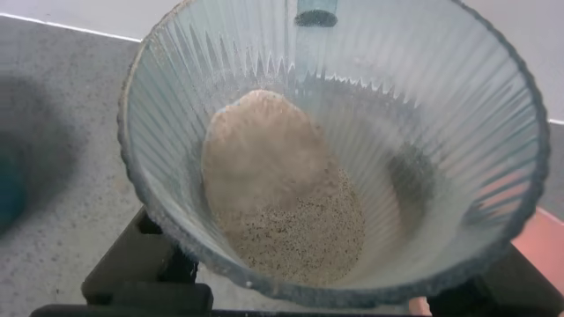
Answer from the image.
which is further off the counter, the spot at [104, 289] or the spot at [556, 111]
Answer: the spot at [104, 289]
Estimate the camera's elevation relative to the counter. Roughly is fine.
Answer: 28 centimetres
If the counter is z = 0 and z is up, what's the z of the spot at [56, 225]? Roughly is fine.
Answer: 0 centimetres
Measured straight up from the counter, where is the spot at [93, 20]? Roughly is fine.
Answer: 2 centimetres
